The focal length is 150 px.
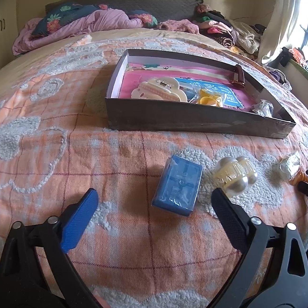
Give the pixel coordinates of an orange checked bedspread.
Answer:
(118, 151)

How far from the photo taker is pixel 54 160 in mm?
123

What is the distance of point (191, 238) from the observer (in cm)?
10.3

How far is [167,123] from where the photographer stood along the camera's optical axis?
15.4 cm

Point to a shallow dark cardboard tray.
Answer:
(177, 118)

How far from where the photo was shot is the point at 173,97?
0.499 feet

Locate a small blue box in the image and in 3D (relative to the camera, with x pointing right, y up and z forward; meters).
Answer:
(179, 187), at (0.019, -0.025, 0.106)

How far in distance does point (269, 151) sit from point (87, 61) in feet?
1.46

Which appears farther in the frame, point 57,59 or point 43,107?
point 57,59

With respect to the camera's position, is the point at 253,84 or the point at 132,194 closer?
the point at 132,194

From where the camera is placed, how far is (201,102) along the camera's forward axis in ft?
0.60

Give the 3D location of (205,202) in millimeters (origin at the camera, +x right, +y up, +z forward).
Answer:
(47, -45, 123)

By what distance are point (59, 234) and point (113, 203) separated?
6.0 cm

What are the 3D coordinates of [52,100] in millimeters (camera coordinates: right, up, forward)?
(-173, 89, 192)

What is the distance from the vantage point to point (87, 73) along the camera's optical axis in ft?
0.80

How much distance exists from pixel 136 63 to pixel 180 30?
1256 millimetres

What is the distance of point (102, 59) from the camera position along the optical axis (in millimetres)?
306

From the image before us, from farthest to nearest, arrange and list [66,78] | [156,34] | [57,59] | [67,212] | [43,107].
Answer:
[156,34]
[57,59]
[66,78]
[43,107]
[67,212]

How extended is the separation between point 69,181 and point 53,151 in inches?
1.60

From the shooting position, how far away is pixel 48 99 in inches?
7.70
